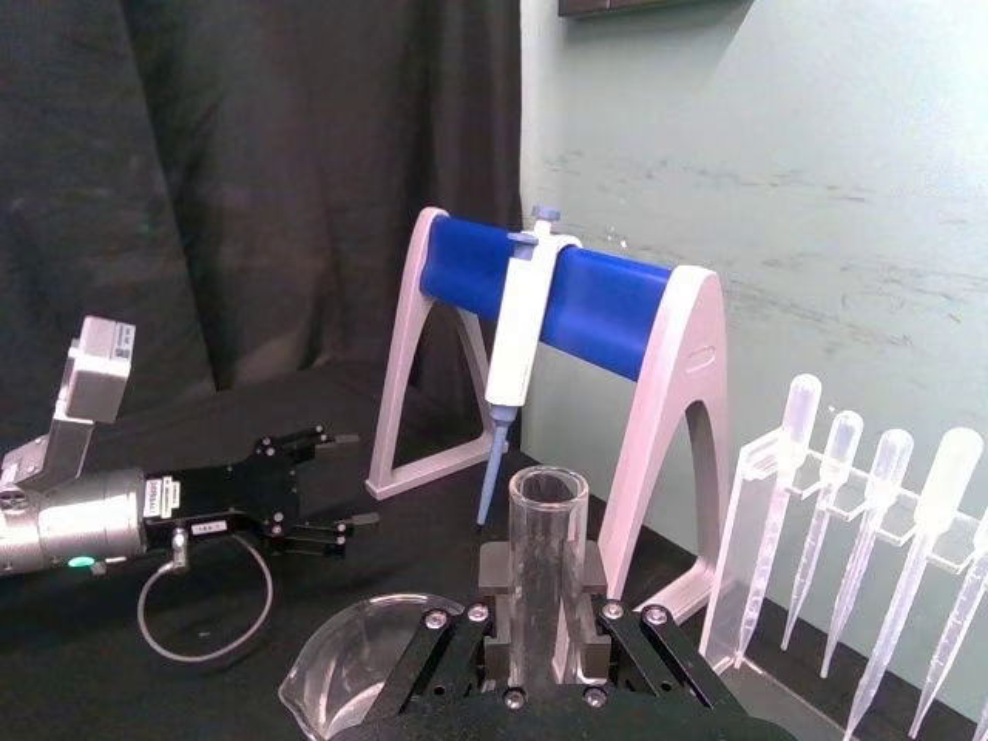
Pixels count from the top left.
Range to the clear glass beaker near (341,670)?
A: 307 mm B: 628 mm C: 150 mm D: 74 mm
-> A: 307 mm
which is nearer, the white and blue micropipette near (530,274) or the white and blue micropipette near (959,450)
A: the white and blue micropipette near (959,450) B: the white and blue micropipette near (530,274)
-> A: the white and blue micropipette near (959,450)
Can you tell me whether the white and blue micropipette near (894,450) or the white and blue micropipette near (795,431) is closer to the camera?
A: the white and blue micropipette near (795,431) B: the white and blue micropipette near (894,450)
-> B: the white and blue micropipette near (894,450)
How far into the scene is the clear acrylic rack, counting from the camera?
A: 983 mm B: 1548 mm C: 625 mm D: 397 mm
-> D: 397 mm
